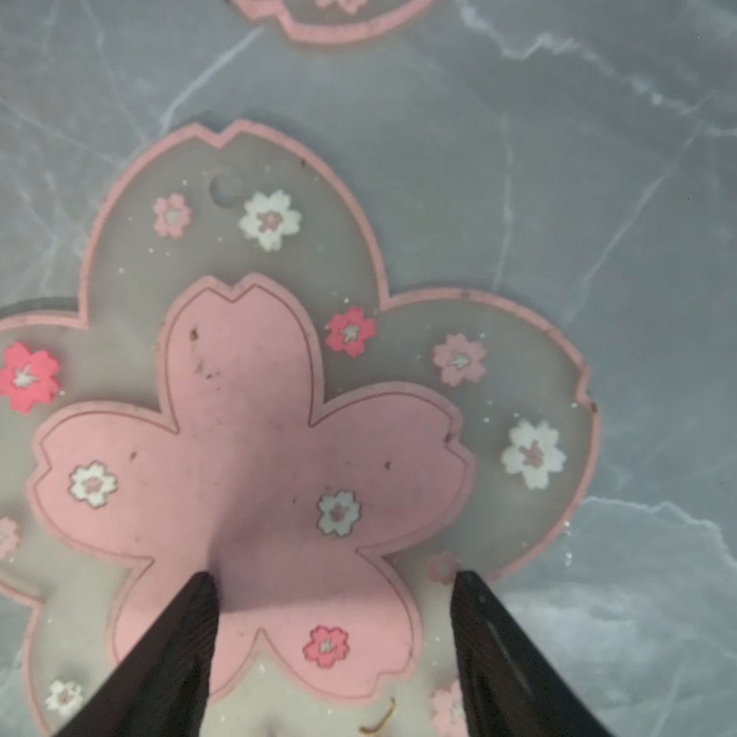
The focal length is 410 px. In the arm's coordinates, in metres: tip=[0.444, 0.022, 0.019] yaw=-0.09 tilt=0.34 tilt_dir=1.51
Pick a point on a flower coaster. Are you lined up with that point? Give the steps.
Flower coaster: at (282, 428)
Going straight down, the gripper lands at: (336, 577)
Gap right in the picture: about -0.013 m
Gap up in the picture: about 0.035 m
Picture right, in the arm's axes = (cos(yaw), sin(yaw)) = (cos(-0.09), sin(-0.09)) = (0.996, -0.090)
Picture up, in the arm's axes = (-sin(yaw), cos(yaw)) = (0.090, 0.996)
Move = gap right * picture right + gap up * picture up = -0.013 * (0.996, -0.090) + 0.035 * (0.090, 0.996) = (-0.010, 0.036) m
Goal = tip + move = (0.444, 0.022) + (-0.010, 0.036) = (0.434, 0.058) m
Distance to move = sqrt((-0.010)^2 + 0.036^2) = 0.037 m
Lined up (within 0.02 m)? 0.037 >= 0.02, so no
